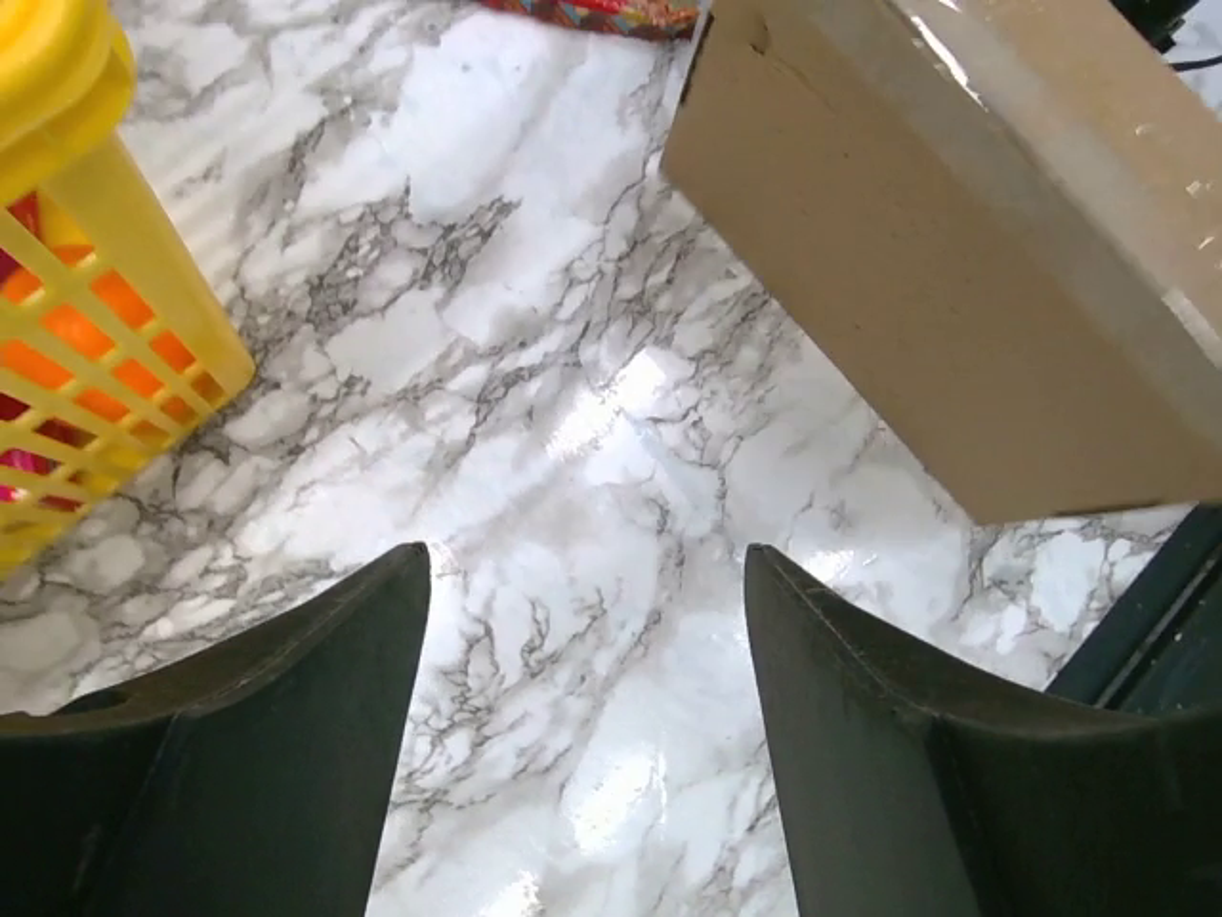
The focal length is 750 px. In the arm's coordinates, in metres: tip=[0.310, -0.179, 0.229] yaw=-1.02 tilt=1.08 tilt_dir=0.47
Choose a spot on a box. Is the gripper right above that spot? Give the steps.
Box: at (969, 186)
Going straight down, the gripper lands at: (539, 597)
Offset right in the picture ≈ 0.133 m
Offset up in the picture ≈ 0.128 m
Picture right, in the arm's axes = (cos(yaw), sin(yaw)) = (cos(-1.02), sin(-1.02)) = (0.523, -0.852)
Picture up, in the arm's axes = (-sin(yaw), cos(yaw)) = (0.852, 0.523)
Move = offset right · picture right + offset up · picture up = 0.133 · (0.523, -0.852) + 0.128 · (0.852, 0.523) = (0.179, -0.046) m
Target = tip + move = (0.310, -0.179) + (0.179, -0.046) = (0.489, -0.225) m
Length of the move = √(0.179² + (-0.046)²) = 0.185 m
Lined up (within 0.02 m)? 0.185 ≥ 0.02, so no
